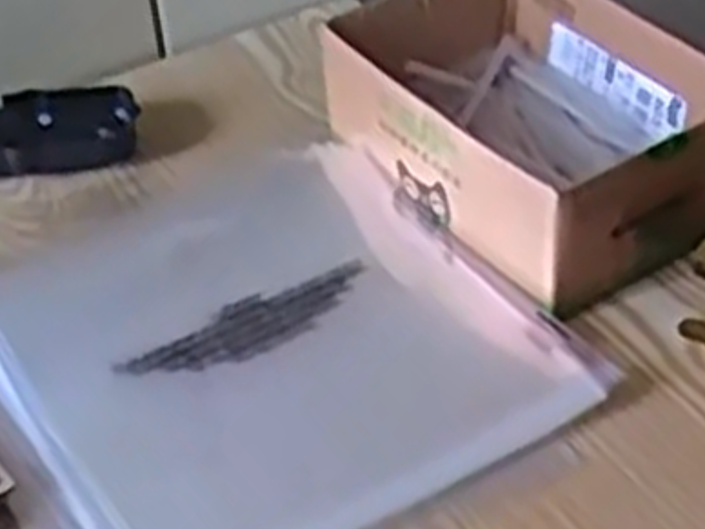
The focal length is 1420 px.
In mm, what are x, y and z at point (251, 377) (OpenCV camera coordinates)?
(-43, 48, 605)

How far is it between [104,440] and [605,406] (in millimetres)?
204

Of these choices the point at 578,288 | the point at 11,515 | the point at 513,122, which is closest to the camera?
the point at 11,515

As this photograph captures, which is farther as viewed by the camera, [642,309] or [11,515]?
[642,309]

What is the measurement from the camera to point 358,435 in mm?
583

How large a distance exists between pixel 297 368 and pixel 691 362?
16.7 centimetres

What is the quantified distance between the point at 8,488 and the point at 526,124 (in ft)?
1.031

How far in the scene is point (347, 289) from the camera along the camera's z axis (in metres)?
0.634

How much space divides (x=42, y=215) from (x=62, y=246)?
0.104 ft

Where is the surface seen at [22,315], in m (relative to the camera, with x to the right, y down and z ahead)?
(-0.146, 0.023, 0.636)

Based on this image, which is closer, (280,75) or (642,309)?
(642,309)

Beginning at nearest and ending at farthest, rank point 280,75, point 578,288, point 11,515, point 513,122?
point 11,515
point 578,288
point 513,122
point 280,75

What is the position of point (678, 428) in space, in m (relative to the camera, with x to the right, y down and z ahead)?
(0.131, 0.066, 0.570)

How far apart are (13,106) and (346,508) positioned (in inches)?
12.66

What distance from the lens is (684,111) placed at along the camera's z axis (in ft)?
2.203

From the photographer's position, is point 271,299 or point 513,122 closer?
point 271,299

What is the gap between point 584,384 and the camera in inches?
22.86

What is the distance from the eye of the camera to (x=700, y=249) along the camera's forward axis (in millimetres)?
641

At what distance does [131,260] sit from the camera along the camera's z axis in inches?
26.54

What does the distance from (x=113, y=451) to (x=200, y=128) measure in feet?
0.820

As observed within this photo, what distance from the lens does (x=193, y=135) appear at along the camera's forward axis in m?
0.770

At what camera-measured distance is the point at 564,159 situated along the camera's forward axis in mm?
687

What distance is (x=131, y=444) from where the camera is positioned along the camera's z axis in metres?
0.579
